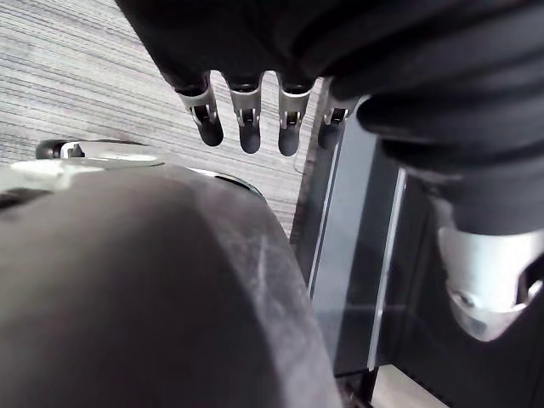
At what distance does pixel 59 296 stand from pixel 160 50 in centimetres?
7.8

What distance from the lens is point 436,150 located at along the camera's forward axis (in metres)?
0.06

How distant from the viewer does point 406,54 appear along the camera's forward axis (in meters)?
0.05

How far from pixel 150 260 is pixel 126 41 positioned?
57.0 centimetres

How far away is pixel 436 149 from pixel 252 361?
3.12 inches

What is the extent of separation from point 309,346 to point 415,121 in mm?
87

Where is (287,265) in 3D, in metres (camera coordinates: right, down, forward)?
(0.004, 0.028, 0.134)

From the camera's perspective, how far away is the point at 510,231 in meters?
0.07

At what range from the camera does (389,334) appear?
0.69m

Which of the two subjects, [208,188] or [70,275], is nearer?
[70,275]

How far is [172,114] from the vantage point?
21.10 inches

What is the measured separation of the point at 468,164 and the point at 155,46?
0.09 meters

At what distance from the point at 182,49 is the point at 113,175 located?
86 mm

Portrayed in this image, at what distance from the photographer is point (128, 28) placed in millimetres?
485

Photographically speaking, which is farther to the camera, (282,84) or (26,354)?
(282,84)

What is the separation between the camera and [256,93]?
12.2cm

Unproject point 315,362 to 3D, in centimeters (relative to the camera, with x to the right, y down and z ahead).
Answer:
(1.4, 5.8, 9.9)

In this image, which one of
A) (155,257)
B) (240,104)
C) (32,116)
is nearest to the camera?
(155,257)

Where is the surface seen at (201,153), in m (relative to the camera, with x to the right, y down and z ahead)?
(-0.171, -0.128, 0.570)

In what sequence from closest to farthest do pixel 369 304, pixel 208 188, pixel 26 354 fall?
pixel 26 354
pixel 208 188
pixel 369 304

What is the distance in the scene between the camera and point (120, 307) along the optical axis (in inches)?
3.03

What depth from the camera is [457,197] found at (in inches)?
2.71
